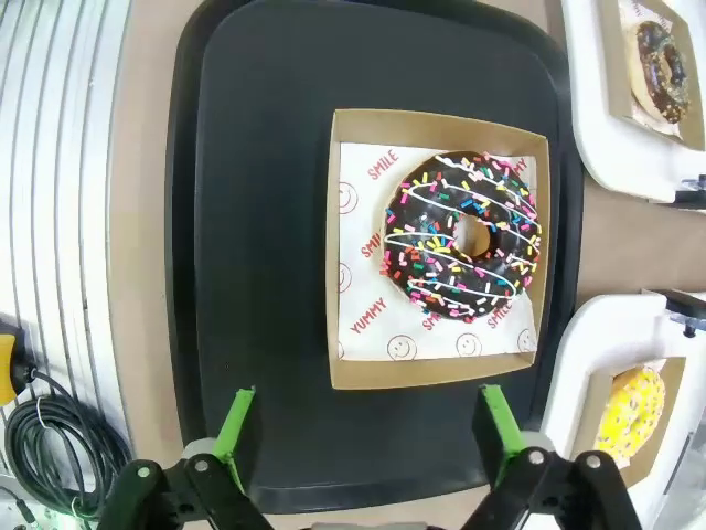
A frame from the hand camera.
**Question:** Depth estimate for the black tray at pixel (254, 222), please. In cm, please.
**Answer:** It's about 21.9 cm away.

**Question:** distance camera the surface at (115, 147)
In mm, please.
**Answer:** 195 mm or so.

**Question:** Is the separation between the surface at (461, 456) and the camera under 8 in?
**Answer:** nope

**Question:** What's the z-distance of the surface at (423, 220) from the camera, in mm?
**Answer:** Roughly 197 mm from the viewpoint.

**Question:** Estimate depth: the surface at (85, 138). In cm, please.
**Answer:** Depth: 31.2 cm.

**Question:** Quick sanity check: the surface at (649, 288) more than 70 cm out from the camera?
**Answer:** nope

